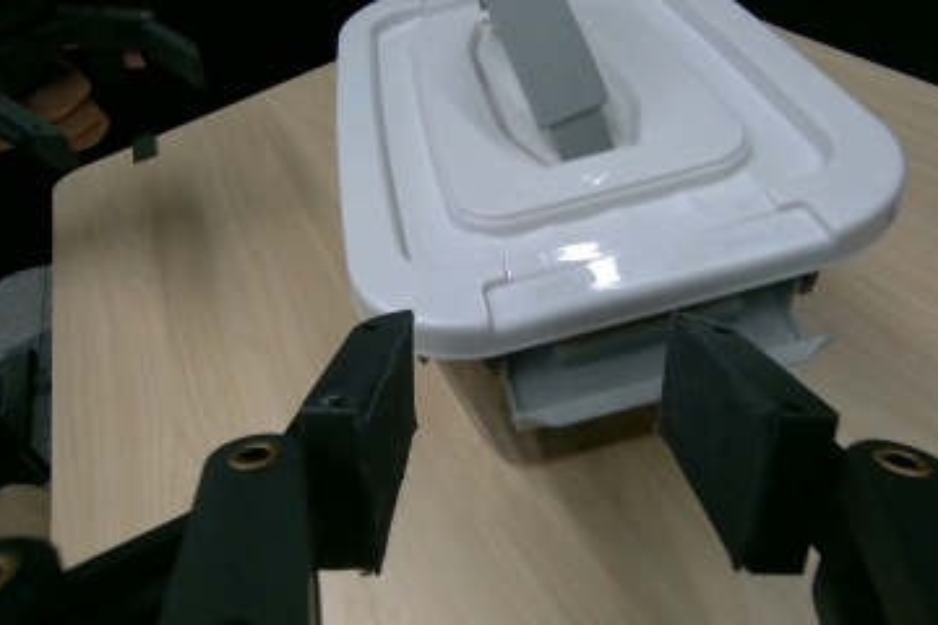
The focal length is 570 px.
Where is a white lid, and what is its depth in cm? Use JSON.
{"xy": [532, 248], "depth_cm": 16.9}
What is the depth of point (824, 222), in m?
0.153
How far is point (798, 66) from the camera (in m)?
0.197
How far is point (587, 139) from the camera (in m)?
0.183
